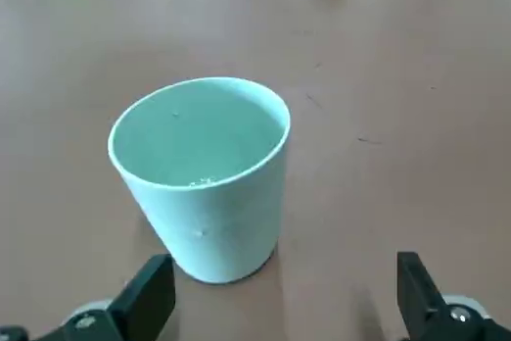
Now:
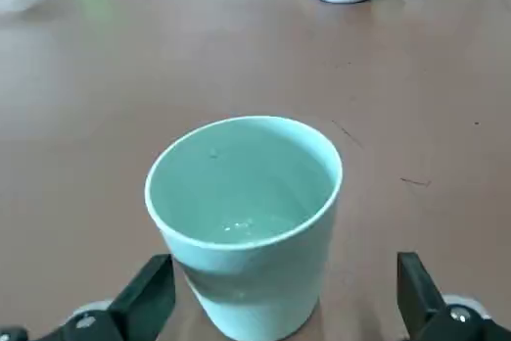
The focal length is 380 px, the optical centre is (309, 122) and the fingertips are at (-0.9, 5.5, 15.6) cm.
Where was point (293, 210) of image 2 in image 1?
[250, 160]
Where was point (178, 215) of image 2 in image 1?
[142, 166]
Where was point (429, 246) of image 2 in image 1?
[380, 200]
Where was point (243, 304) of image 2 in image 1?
[201, 243]
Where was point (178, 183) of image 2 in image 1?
[141, 139]
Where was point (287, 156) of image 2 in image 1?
[244, 113]
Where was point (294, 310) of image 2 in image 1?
[252, 251]
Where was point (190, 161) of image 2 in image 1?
[152, 119]
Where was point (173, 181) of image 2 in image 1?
[136, 137]
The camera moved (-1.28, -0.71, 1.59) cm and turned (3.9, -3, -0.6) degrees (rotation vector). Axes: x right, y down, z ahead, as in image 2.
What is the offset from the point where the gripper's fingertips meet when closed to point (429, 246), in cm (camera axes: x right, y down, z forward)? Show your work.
In image 1: (380, 200)
Lens distortion: small
Corrected for the turn = (380, 200) rotated by (-3.9, 3, 0.6) degrees = (401, 229)
Disparity in x = 401 − 429 = -28 px
Pixels from centre = 401 − 309 = 92 px
Depth = (focal length × move right − pixels from centre × move ahead) ÷ disparity = (380 × (-1.28) − 92 × 1.59) ÷ (-28) = (-486.4 − 146.28) ÷ (-28) = -632.68 ÷ (-28) = 22.6 cm
Right of the camera = (x − centre x) × depth ÷ focal length = (429 − 309) × 22.6 ÷ 380 = 7.1 cm
Down from the camera = (y − centre y) × depth ÷ focal length = (246 − 122) × 22.6 ÷ 380 = 7.4 cm
From the fingertips = (right, down, depth) − fingertips = (7.1, 7.4, 22.6) − (-0.9, 5.5, 15.6) = (8.0, 1.9, 7.0) cm
If I closed now, would that point be between the fingertips? no
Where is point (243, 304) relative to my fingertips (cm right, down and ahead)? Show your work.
In image 1: (201, 243)
Lens distortion: small
Corrected for the turn = (201, 243) rotated by (-3.9, 3, 0.6) degrees = (218, 269)
Disparity in y = 269 − 304 = -35 px
Pixels from centre = 269 − 122 = 147 px
Depth = (focal length × move down − pixels from centre × move ahead) ÷ disparity = (380 × (-0.71) − 147 × 1.59) ÷ (-35) = (-269.8 − 233.73) ÷ (-35) = -503.53 ÷ (-35) = 14.4 cm
Right of the camera = (x − centre x) × depth ÷ focal length = (243 − 309) × 14.4 ÷ 380 = -2.5 cm
Down from the camera = (y − centre y) × depth ÷ focal length = (304 − 122) × 14.4 ÷ 380 = 6.9 cm
From the fingertips = (right, down, depth) − fingertips = (-2.5, 6.9, 14.4) − (-0.9, 5.5, 15.6) = (-1.6, 1.4, -1.2) cm
If I closed now, would that point be between the fingertips? maybe
